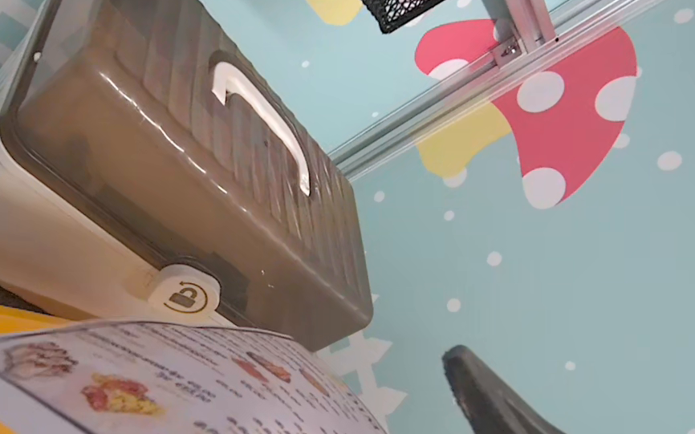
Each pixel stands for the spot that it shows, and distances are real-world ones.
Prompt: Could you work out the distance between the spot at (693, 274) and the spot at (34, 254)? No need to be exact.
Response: 0.58 meters.

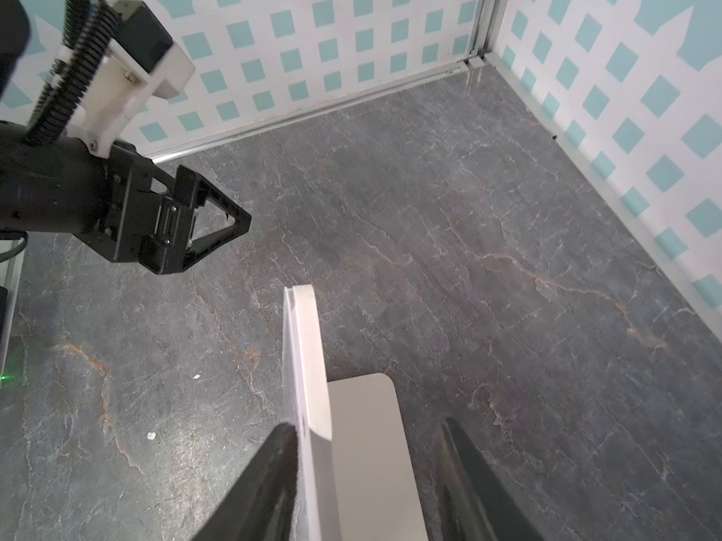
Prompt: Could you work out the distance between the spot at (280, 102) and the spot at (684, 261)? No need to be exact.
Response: 0.60 meters.

